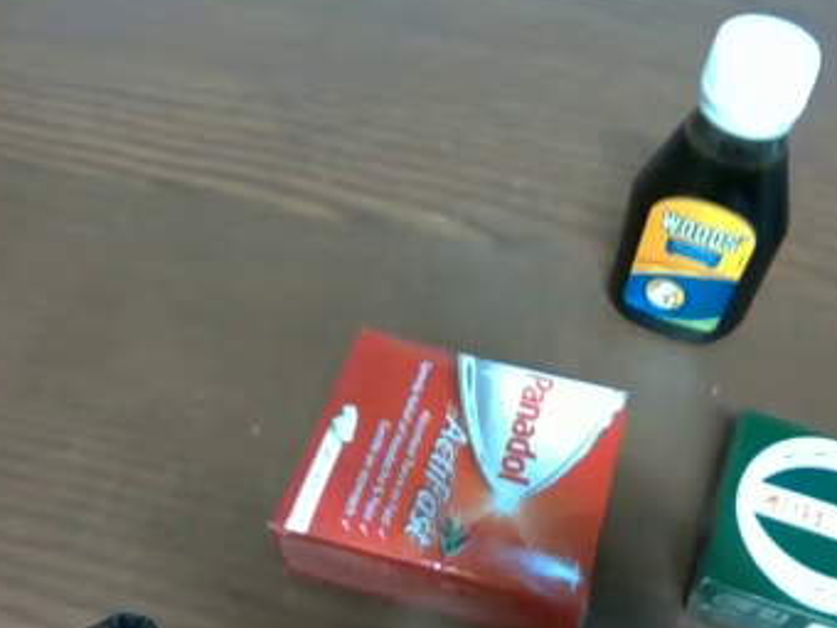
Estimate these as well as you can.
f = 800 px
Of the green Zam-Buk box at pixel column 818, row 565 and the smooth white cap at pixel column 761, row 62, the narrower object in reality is the smooth white cap.
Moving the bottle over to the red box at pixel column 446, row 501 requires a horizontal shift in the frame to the left.
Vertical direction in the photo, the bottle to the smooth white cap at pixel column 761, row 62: up.
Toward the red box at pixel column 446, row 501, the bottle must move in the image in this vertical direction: down.
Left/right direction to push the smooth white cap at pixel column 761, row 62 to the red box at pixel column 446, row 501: left.
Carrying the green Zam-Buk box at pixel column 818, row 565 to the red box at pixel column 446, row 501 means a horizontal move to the left in the frame.
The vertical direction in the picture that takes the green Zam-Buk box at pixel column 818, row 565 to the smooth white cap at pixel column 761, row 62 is up.
